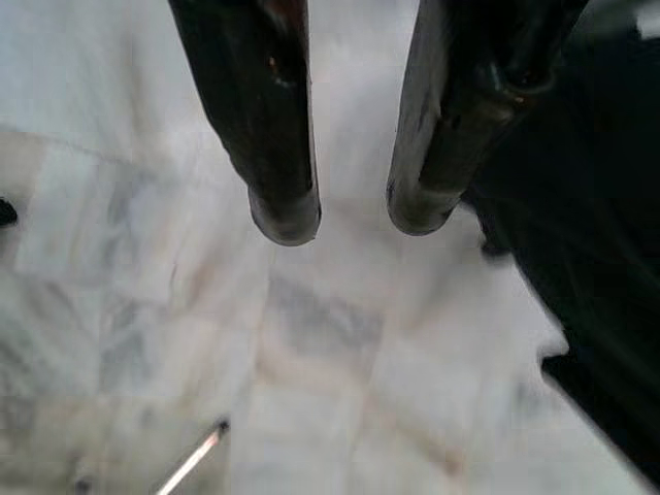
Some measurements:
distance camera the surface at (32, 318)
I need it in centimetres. 88.1 cm or so.
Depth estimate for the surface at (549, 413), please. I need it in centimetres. It's about 84.5 cm away.
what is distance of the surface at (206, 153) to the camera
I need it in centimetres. 74.1 cm or so.
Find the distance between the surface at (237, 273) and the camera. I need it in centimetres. Somewhere near 80.4 cm.
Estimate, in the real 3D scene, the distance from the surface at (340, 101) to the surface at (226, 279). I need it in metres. 0.398 m
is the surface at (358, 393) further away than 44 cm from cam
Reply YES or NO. YES
